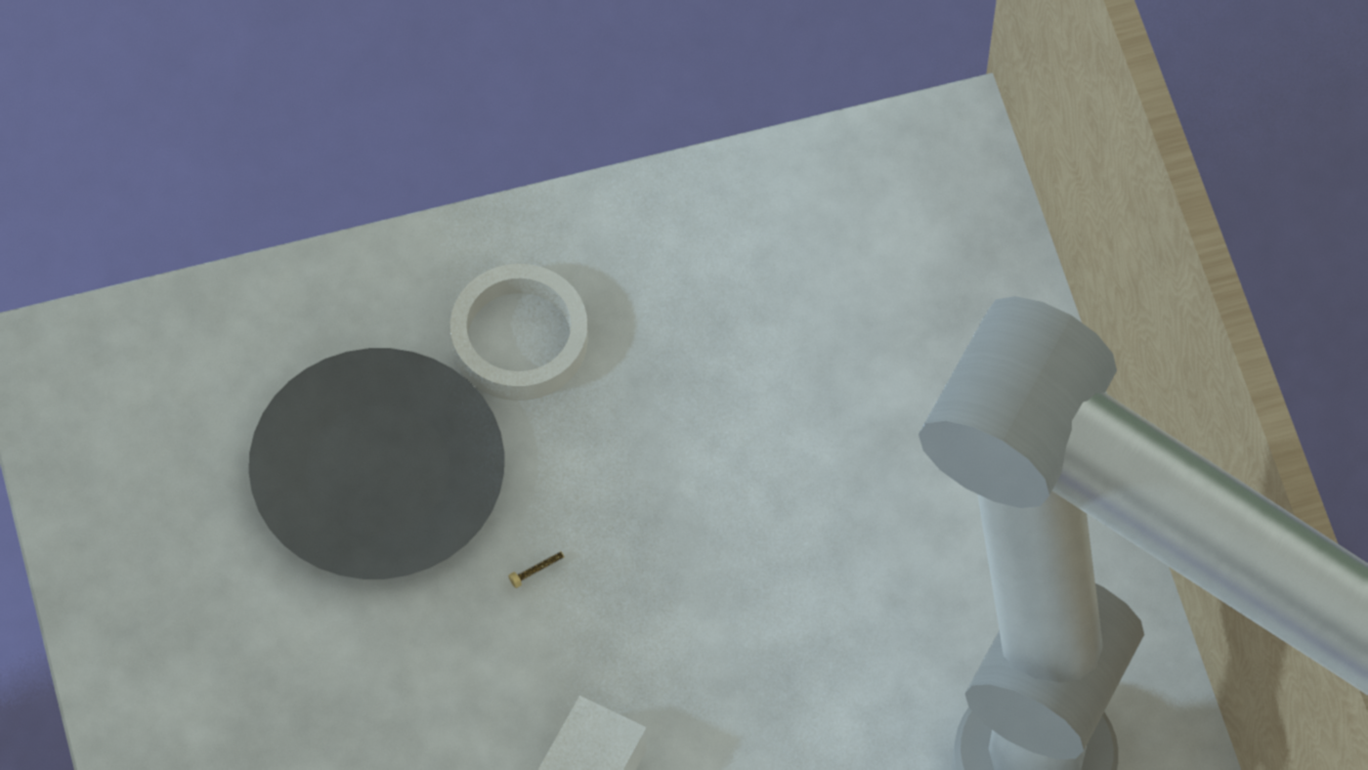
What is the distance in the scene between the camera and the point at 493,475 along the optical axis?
134.58 inches

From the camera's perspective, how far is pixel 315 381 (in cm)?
345.1

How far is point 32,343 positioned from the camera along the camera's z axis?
3479mm

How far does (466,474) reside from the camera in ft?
11.241

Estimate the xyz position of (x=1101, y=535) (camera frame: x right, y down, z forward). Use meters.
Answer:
(0.300, 0.108, 3.421)

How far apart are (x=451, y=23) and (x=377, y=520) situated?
4.104 ft

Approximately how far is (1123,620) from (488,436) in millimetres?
528

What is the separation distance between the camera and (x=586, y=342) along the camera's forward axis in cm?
347.5

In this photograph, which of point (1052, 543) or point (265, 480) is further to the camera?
point (265, 480)

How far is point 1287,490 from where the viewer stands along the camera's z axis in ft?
9.943

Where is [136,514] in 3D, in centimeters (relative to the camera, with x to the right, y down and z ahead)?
(-39.3, 9.3, 342.0)

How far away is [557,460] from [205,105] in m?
1.203

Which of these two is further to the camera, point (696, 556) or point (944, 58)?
point (944, 58)

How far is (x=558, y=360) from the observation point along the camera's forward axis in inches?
135.87

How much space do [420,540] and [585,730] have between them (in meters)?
0.201

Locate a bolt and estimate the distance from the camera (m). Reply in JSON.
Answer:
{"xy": [534, 570], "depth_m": 3.396}

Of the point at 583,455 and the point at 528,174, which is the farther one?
the point at 528,174

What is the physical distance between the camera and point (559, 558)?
11.158 ft
